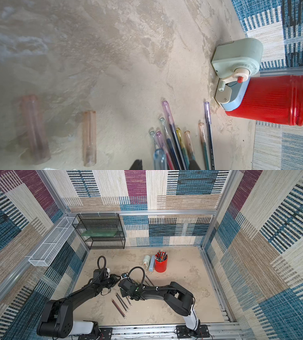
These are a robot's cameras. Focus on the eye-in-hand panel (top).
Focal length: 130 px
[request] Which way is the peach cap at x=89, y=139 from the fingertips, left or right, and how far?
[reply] left by 7.2 cm
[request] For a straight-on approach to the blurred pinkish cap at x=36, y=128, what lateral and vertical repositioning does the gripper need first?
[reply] left by 9.8 cm, then up by 2.1 cm
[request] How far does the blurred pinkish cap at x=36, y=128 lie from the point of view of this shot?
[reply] 9.9 cm
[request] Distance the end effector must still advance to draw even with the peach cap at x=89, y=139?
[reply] 3.0 cm
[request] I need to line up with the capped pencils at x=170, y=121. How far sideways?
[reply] right by 0.5 cm
